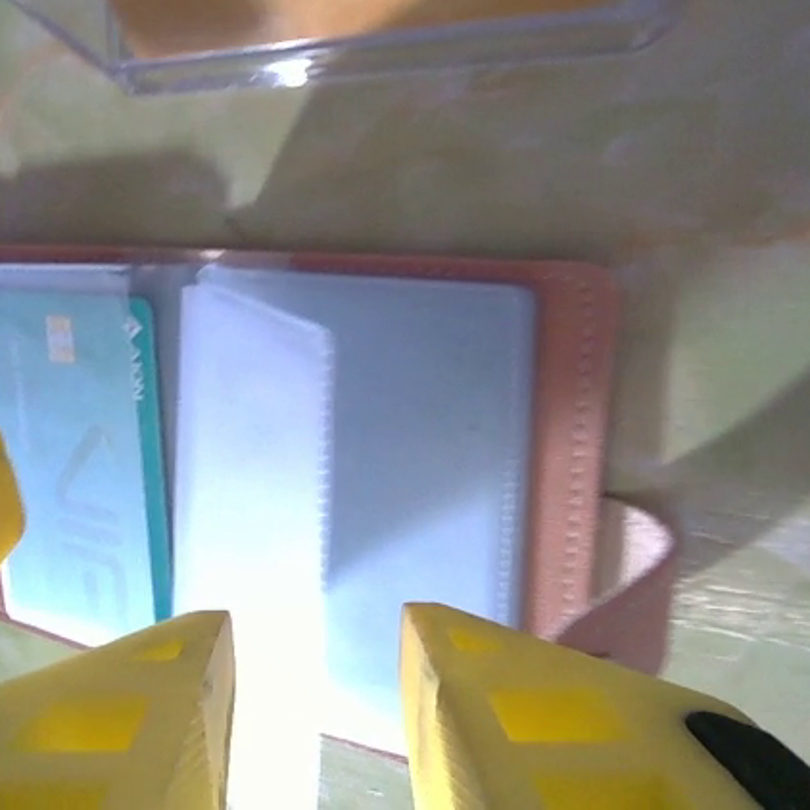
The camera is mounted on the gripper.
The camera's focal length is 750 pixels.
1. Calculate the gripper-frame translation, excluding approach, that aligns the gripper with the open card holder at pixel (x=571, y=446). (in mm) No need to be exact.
46 right; 1 up
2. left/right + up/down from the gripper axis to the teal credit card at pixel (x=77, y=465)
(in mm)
54 left; 25 down
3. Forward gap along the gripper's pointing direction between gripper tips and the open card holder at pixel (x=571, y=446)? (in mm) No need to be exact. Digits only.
44
